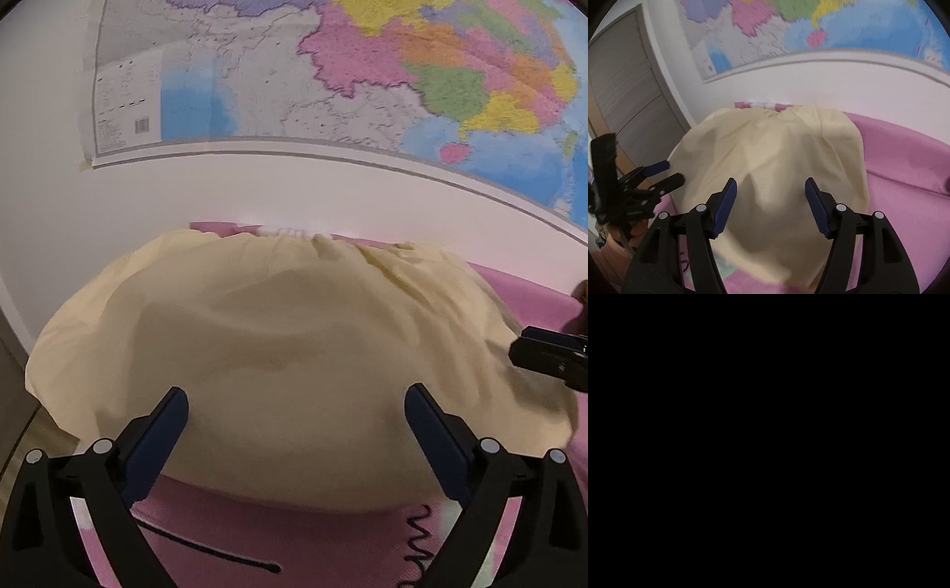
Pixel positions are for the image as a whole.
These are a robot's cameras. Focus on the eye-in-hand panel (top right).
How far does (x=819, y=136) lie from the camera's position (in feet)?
0.579

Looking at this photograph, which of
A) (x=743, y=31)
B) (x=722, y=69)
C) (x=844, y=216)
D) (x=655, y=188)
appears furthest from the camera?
(x=722, y=69)

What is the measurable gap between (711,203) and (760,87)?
0.975ft

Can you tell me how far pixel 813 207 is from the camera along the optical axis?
91 millimetres

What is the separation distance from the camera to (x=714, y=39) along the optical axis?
0.918 feet

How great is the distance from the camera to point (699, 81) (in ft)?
1.677

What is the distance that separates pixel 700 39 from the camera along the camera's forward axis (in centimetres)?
30.6

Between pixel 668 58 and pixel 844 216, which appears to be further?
pixel 668 58

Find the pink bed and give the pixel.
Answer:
[905, 162]

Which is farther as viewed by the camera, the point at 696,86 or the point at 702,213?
the point at 696,86

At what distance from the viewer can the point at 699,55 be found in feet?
1.249

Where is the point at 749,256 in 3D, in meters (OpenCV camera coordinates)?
(-0.017, 0.095, 0.097)

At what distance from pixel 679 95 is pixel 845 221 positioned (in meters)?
1.240

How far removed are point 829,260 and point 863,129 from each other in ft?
0.663

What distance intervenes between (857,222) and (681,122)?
130.8 centimetres

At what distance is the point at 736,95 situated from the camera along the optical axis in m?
0.401

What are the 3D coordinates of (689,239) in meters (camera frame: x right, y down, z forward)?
(-0.037, 0.042, 0.048)

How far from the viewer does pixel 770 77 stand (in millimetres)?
273
